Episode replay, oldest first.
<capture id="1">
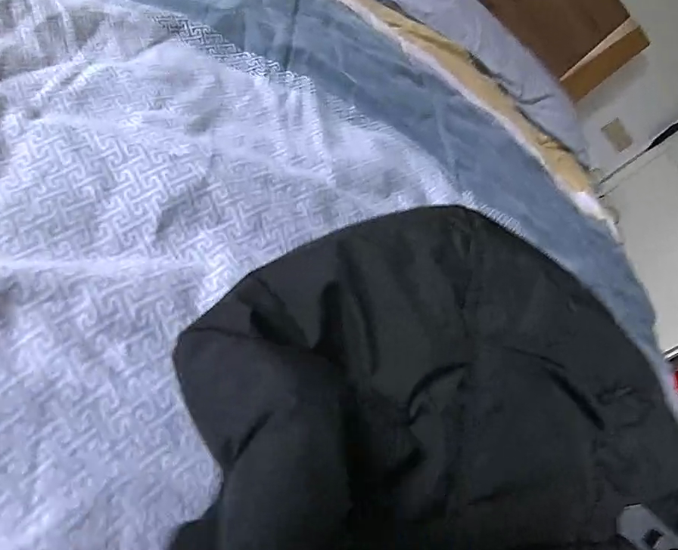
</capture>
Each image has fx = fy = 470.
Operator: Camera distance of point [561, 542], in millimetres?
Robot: 153
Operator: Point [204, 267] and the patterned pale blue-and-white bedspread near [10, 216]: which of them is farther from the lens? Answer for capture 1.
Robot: point [204, 267]
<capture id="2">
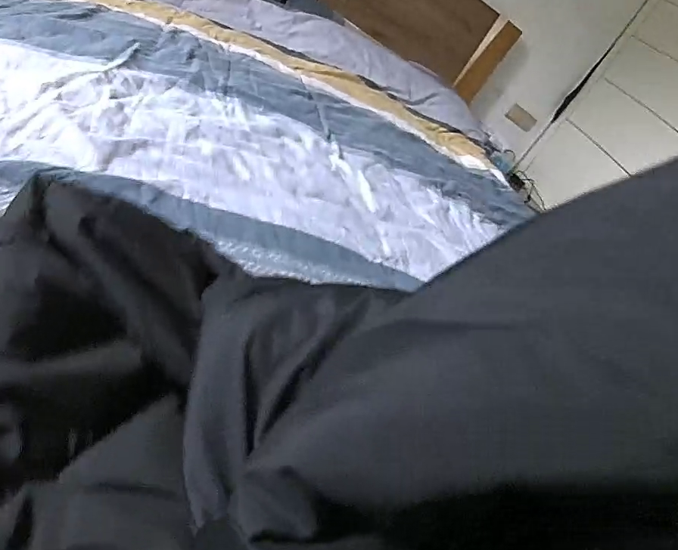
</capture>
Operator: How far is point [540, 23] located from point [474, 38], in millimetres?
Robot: 378
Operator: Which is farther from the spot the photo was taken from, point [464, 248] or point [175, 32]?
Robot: point [175, 32]
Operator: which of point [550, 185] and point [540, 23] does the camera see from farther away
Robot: point [550, 185]
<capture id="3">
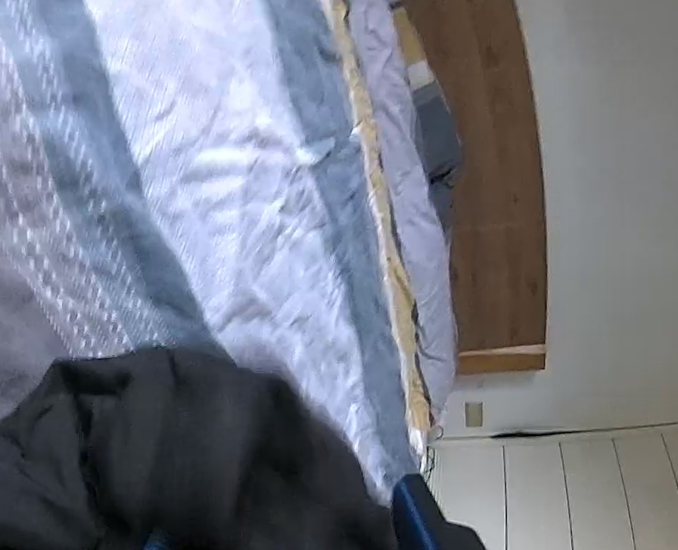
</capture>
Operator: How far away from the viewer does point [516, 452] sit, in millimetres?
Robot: 2093
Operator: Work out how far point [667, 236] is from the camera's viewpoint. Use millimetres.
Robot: 1532
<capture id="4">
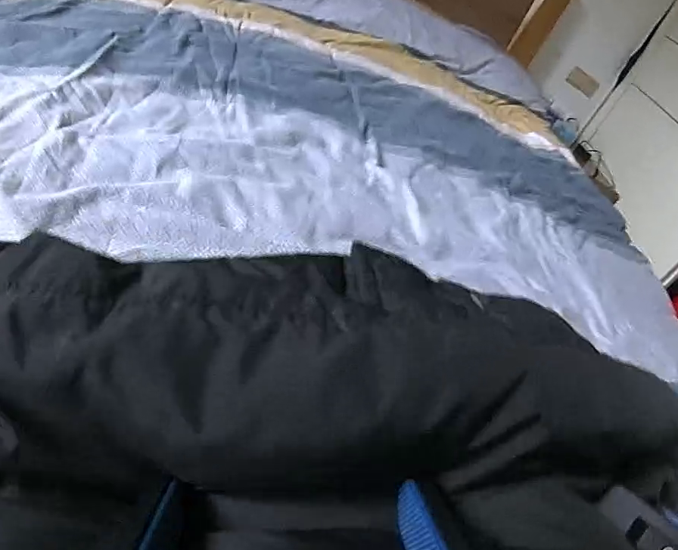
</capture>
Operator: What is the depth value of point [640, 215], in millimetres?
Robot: 1540
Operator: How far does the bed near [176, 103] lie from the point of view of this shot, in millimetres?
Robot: 468
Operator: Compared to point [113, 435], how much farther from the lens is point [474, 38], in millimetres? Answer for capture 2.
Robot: 1517
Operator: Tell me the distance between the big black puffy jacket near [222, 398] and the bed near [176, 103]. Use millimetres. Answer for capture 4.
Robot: 445
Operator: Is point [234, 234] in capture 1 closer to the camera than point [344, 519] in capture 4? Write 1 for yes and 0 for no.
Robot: 0
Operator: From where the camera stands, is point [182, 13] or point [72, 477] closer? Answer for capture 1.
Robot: point [72, 477]
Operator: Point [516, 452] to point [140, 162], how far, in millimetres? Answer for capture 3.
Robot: 2295
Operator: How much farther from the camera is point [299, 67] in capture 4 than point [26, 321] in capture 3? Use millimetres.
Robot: 522
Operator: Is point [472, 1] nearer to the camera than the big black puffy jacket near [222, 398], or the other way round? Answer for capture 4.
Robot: big black puffy jacket near [222, 398]
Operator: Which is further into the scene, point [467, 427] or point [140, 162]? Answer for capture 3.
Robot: point [467, 427]
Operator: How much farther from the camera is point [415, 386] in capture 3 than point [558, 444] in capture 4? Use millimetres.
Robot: 1223
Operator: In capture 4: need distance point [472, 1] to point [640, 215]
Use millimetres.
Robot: 993
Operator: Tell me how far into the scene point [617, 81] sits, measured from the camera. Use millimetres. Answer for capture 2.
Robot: 1763
